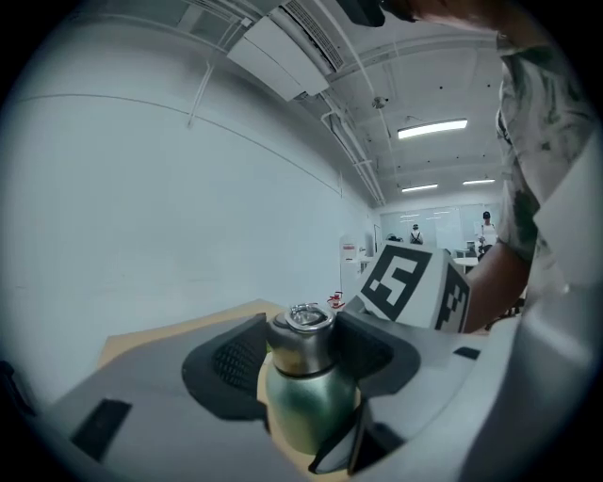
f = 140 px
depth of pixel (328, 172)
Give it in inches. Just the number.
97
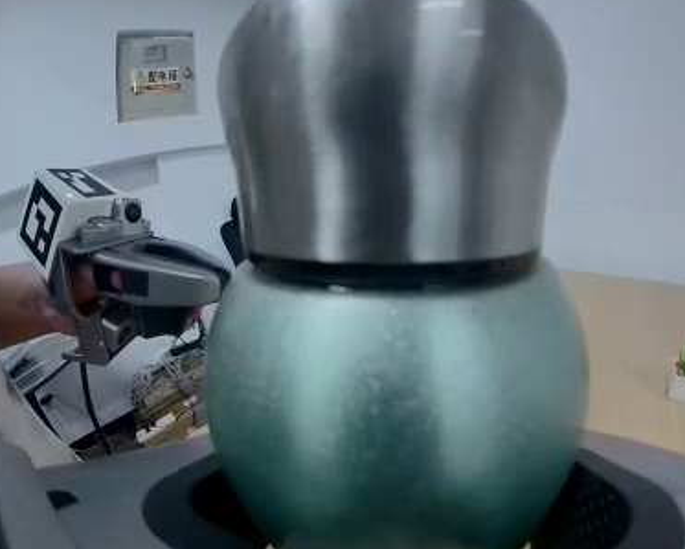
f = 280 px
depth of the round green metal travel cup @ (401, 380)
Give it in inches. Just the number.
2
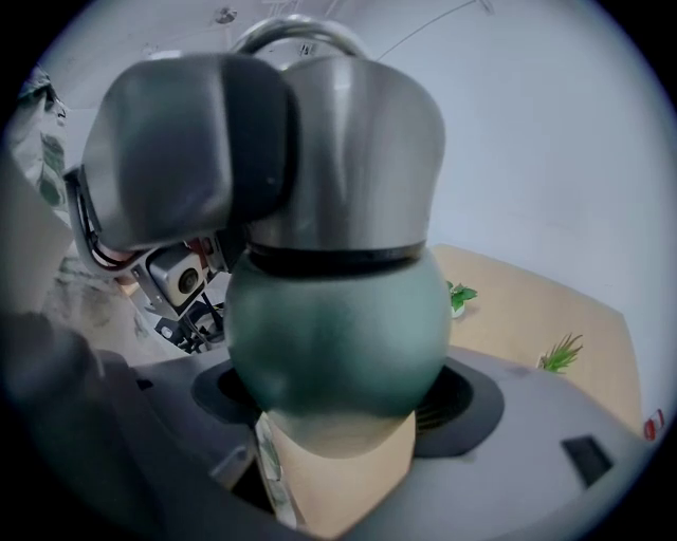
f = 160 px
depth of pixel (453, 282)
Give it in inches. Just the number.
21
